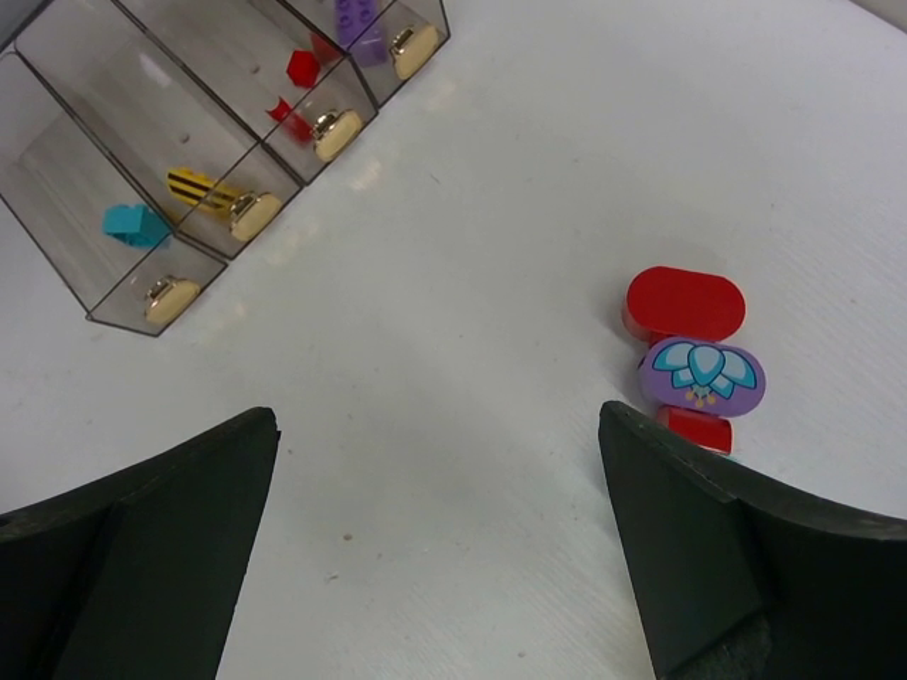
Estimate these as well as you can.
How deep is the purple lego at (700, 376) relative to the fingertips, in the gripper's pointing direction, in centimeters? 9.7 centimeters
